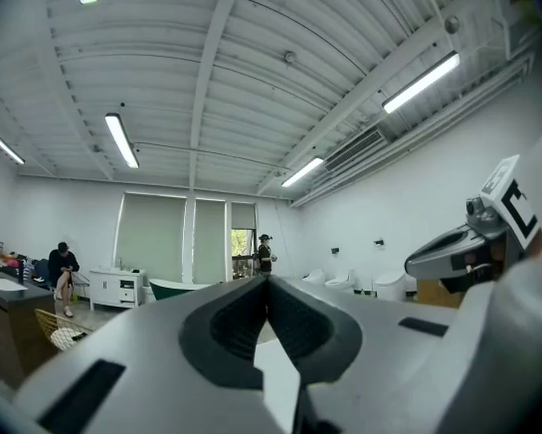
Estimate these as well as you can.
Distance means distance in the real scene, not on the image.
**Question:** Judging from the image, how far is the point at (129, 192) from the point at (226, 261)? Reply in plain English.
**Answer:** roughly 9.2 feet

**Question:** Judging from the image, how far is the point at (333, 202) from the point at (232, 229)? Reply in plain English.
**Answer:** roughly 8.7 feet

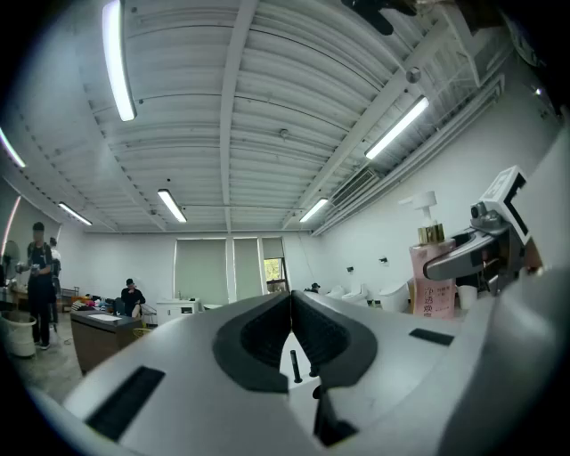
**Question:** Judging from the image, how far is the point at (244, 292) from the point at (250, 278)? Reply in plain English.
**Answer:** roughly 1.5 feet

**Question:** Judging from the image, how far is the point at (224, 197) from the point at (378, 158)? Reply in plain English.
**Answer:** roughly 10.1 feet

